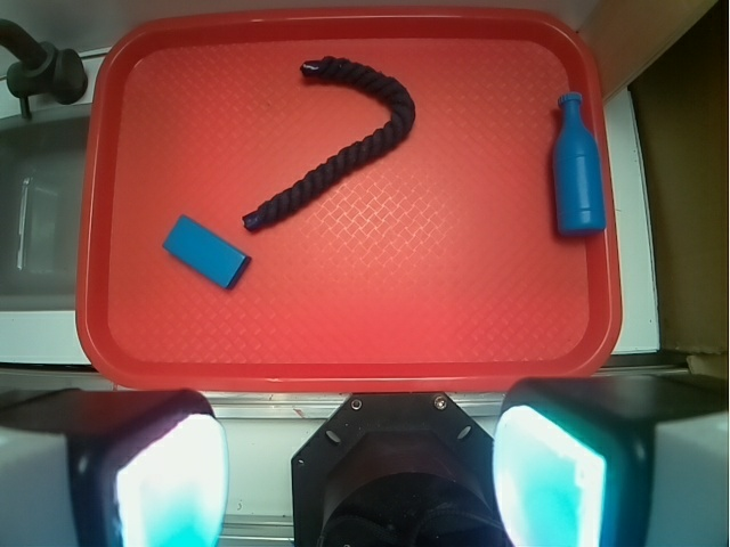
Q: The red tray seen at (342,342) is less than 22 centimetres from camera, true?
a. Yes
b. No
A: b.
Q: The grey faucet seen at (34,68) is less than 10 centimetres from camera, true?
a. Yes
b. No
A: b.
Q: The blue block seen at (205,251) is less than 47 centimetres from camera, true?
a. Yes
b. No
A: a.
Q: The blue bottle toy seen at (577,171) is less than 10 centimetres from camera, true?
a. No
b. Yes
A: a.
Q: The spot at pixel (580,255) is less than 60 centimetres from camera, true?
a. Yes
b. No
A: a.
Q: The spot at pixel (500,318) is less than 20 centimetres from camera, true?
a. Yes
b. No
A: b.
